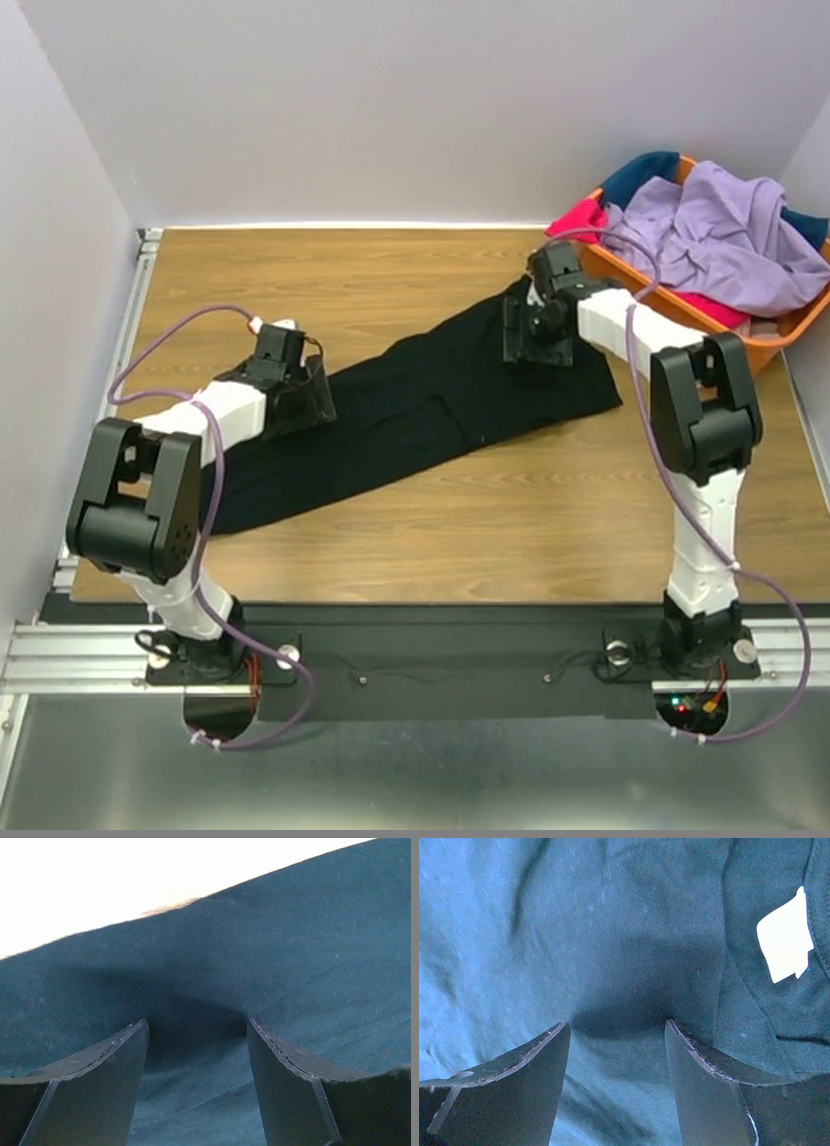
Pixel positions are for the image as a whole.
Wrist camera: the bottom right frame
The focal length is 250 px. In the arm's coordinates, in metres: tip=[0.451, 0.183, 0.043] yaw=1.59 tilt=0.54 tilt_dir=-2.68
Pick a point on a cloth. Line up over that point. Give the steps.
Cloth: at (611, 934)
Going straight down, the gripper lands at: (619, 1022)
Error right in the image ≈ -0.003 m
Error up in the image ≈ 0.052 m
Image right, in the arm's axes = (cos(yaw), sin(yaw)) = (cos(1.59), sin(1.59)) = (-0.019, 1.000)
Image up, in the arm's axes = (-sin(yaw), cos(yaw)) = (-1.000, -0.019)
Move = error right × image right + error up × image up = -0.003 × (-0.019, 1.000) + 0.052 × (-1.000, -0.019) = (-0.052, -0.004) m
Goal = tip + move = (0.451, 0.183) + (-0.052, -0.004) = (0.399, 0.179) m
Distance to move = √((-0.052)² + (-0.004)²) = 0.052 m
Lined up before the move (within 0.02 m)? 0.052 ≥ 0.02, so no
